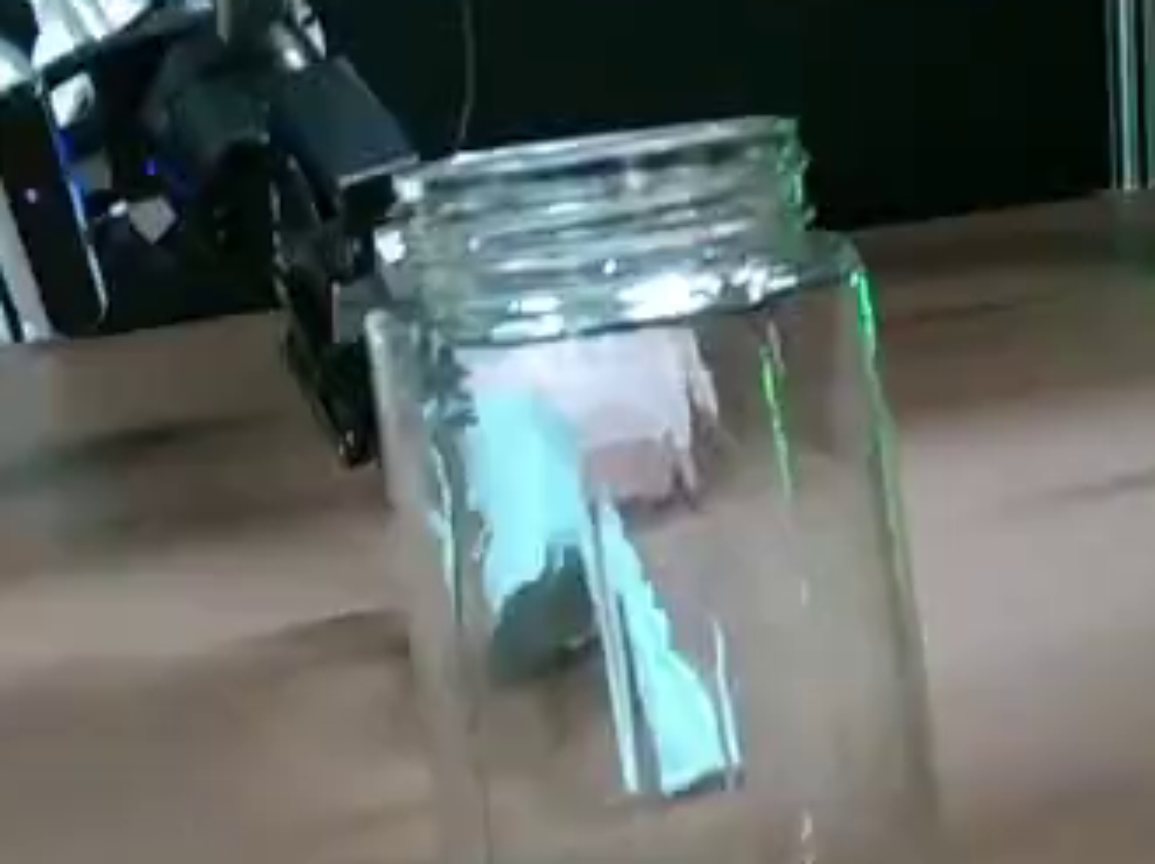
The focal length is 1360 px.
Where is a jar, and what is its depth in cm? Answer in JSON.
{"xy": [624, 344], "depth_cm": 16.5}
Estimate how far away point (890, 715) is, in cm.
19.1
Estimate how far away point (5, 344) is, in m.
1.32
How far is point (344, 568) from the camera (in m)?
0.56
